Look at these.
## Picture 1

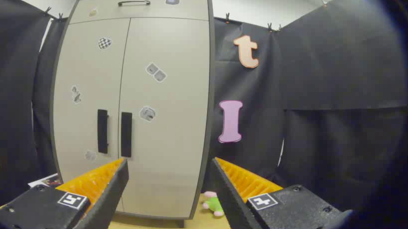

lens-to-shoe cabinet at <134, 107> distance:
464 millimetres
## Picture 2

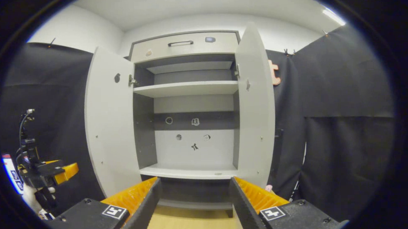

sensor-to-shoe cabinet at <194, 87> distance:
598 millimetres
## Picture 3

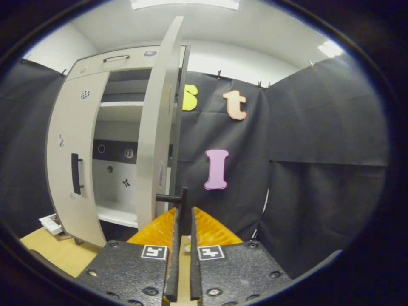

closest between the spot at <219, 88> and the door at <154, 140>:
the door at <154, 140>
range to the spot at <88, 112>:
295 millimetres
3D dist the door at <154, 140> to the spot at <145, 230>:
88 millimetres
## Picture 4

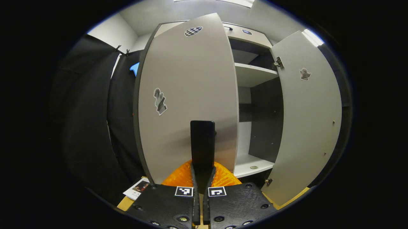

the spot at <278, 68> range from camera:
262 millimetres
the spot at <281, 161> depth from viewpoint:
263 millimetres
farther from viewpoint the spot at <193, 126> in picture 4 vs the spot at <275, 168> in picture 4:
the spot at <275, 168> in picture 4
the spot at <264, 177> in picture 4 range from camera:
347 millimetres
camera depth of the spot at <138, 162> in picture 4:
620 millimetres
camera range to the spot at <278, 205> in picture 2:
69 millimetres
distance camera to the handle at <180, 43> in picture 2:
536 millimetres
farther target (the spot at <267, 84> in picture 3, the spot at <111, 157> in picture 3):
the spot at <267, 84> in picture 3
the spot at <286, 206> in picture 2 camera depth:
60 millimetres
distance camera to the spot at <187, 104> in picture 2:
835 millimetres
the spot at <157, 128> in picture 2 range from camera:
839 millimetres
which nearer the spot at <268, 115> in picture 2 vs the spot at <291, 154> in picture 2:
the spot at <268, 115> in picture 2
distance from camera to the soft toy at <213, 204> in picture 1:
729 millimetres
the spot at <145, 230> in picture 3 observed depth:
86 millimetres
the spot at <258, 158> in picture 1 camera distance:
1223 millimetres
